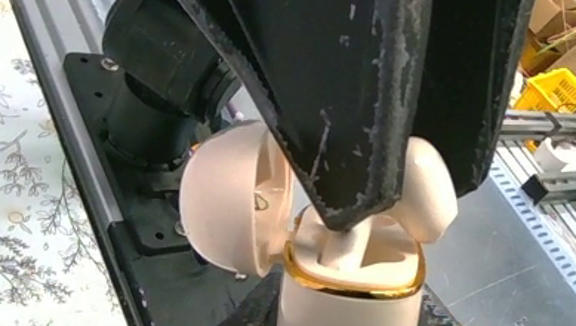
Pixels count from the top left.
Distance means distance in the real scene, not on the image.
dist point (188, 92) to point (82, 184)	11.9 centimetres
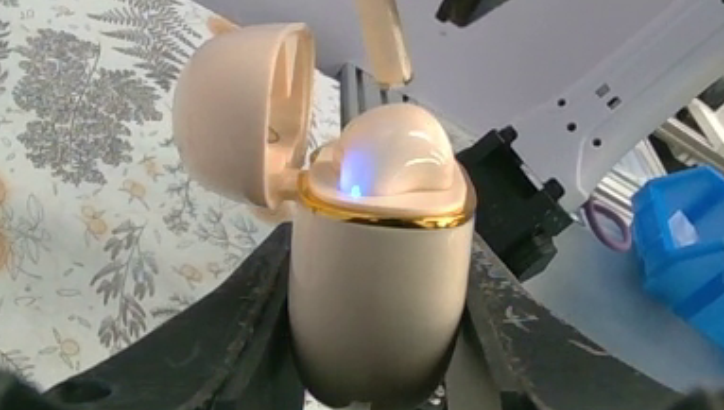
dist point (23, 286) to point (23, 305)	1.2 centimetres
